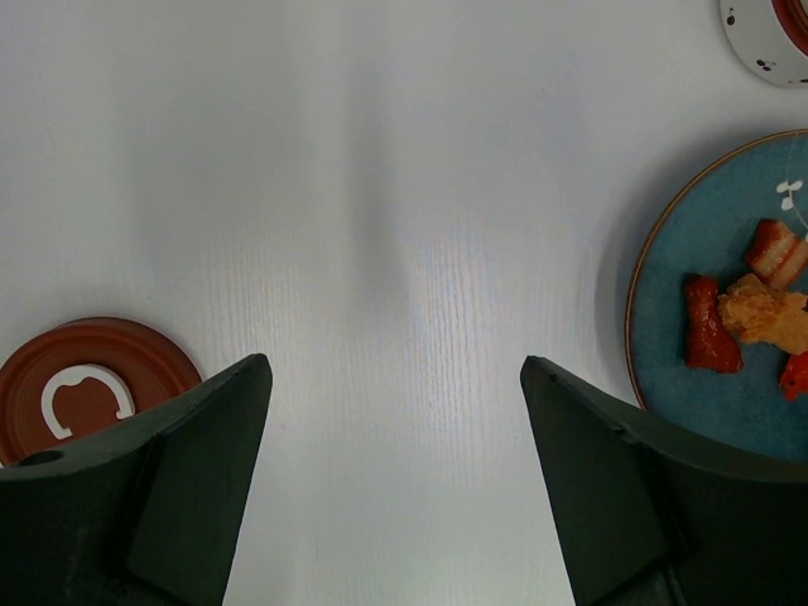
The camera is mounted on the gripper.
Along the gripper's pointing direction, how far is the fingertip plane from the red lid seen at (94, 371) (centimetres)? 6.6 centimetres
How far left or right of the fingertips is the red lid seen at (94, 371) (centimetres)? 17.2 centimetres left
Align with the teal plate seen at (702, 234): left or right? right
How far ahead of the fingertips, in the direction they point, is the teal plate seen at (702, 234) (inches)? 5.6 inches
